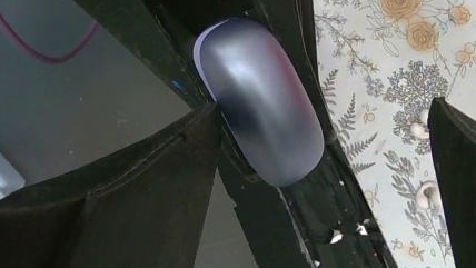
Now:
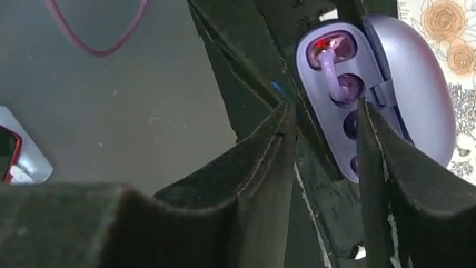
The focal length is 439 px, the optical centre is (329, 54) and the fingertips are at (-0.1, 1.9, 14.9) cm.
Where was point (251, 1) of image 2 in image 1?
[141, 2]
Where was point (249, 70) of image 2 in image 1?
[151, 70]
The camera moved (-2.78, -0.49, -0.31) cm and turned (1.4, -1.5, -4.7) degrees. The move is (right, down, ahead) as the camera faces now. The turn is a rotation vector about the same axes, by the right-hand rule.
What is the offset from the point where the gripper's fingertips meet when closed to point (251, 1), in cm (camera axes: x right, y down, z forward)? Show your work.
Match in image 1: (141, 2)
Lens distortion: small
Without the rotation = (141, 2) rotated by (-1.4, 1.5, 4.7) degrees = (159, -1)
Disparity in x = 159 - 251 = -92 px
Pixels from centre = 159 - 329 = -170 px
Depth = (focal length × move right - pixels from centre × move ahead) / disparity = (439 × (-2.78) - (-170) × (-0.31)) / (-92) = (-1220.42 - 52.7) / (-92) = -1273.12 / (-92) = 13.8 cm
Right of the camera = (x - centre x) × depth / focal length = (251 - 329) × 13.8 / 439 = -2.5 cm
Down from the camera = (y - centre y) × depth / focal length = (1 - 54) × 13.8 / 439 = -1.7 cm
Offset = (right, down, depth) - fingertips = (-2.5, -1.7, 13.8) - (-0.1, 1.9, 14.9) = (-2.4, -3.6, -1.1) cm
Between the fingers? no
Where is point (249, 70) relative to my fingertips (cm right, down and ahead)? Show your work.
Match in image 1: (151, 70)
Lens distortion: small
Without the rotation = (151, 70) rotated by (-1.4, 1.5, 4.7) degrees = (163, 66)
Disparity in x = 163 - 249 = -86 px
Pixels from centre = 163 - 329 = -166 px
Depth = (focal length × move right - pixels from centre × move ahead) / disparity = (439 × (-2.78) - (-166) × (-0.31)) / (-86) = (-1220.42 - 51.46) / (-86) = -1271.88 / (-86) = 14.8 cm
Right of the camera = (x - centre x) × depth / focal length = (249 - 329) × 14.8 / 439 = -2.7 cm
Down from the camera = (y - centre y) × depth / focal length = (70 - 54) × 14.8 / 439 = 0.5 cm
Offset = (right, down, depth) - fingertips = (-2.7, 0.5, 14.8) - (-0.1, 1.9, 14.9) = (-2.6, -1.4, -0.1) cm
Between the fingers? maybe
